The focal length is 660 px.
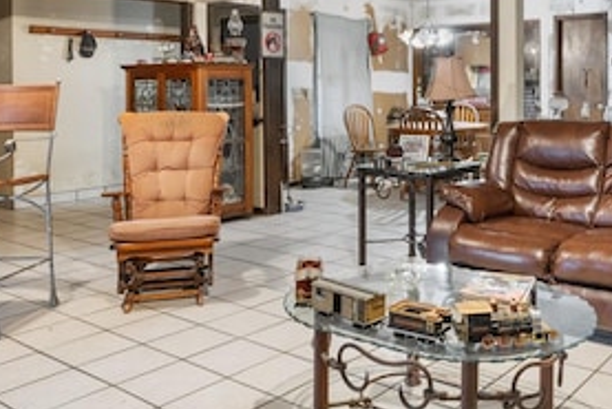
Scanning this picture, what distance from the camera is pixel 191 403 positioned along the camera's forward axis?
2659 millimetres

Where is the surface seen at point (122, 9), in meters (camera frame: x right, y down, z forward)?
(-1.92, -2.15, 7.60)

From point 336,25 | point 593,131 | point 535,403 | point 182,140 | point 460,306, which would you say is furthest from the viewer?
point 336,25

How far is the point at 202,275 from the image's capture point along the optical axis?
389 cm

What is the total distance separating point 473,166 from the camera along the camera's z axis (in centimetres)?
431

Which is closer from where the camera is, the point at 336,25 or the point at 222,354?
the point at 222,354

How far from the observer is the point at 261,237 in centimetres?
560

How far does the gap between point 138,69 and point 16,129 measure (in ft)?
8.66

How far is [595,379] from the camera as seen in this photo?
2571 millimetres

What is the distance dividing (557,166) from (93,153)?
17.5 ft

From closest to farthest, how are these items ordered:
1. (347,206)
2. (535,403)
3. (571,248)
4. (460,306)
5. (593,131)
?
(460,306), (535,403), (571,248), (593,131), (347,206)

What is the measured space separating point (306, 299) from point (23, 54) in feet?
18.5

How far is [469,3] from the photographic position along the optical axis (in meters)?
9.08

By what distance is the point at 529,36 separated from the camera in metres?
7.96

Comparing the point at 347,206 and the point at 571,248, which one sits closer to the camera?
the point at 571,248

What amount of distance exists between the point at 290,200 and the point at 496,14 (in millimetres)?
3275

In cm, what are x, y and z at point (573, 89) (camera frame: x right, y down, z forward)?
(333, -143, 764)

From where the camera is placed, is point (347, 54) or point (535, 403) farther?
point (347, 54)

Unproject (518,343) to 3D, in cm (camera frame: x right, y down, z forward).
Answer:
(61, 40, 182)

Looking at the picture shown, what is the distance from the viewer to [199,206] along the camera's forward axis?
421 cm

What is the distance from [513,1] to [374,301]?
315 centimetres

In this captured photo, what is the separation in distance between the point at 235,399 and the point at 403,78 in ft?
25.2

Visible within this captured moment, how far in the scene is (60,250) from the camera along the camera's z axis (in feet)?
17.5
